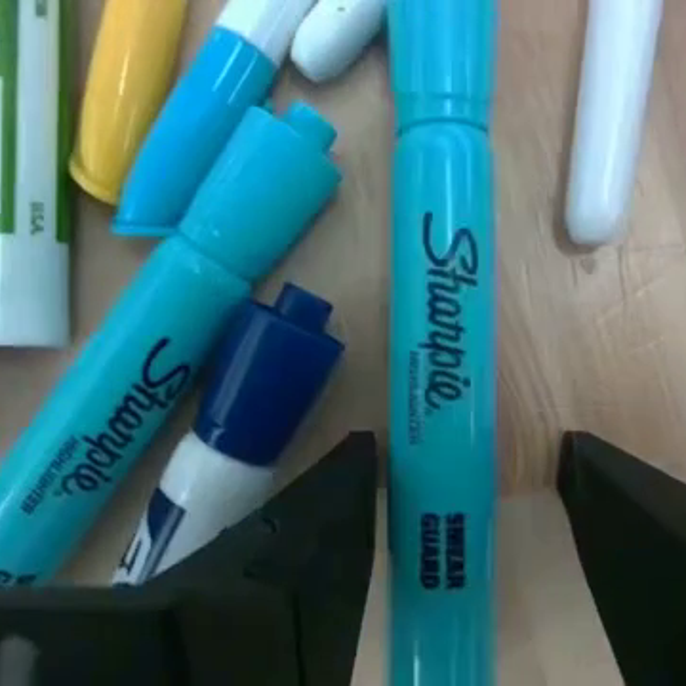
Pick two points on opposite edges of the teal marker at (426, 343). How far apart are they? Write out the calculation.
Real size ≈ 1.5 cm
Edges: (389, 343), (494, 343)
Size in pixels = 494 - 389 = 105 px
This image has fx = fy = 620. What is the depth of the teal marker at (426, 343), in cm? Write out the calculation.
Distance = focal length × real size / size in pixels = 620 × 1.5 / 105 = 8.9 cm
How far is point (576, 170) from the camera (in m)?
0.095
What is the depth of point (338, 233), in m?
0.103
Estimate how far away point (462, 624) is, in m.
0.088
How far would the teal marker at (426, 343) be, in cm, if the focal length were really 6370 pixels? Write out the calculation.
Distance = focal length × real size / size in pixels = 6370 × 1.5 / 105 = 91.0 cm
